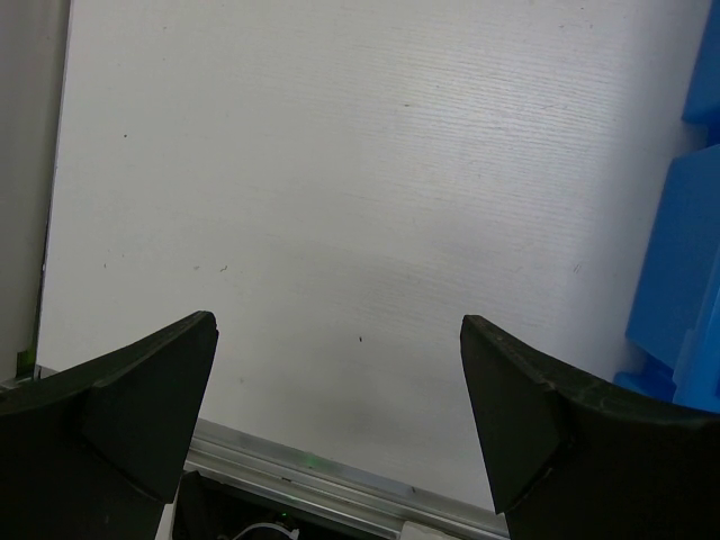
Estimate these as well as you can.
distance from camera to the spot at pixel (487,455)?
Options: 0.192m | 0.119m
0.119m
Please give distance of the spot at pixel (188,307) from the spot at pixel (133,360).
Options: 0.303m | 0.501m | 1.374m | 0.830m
0.303m
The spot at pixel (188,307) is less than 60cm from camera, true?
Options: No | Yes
Yes
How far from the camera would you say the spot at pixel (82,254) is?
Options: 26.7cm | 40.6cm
40.6cm
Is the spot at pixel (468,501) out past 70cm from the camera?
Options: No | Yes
No
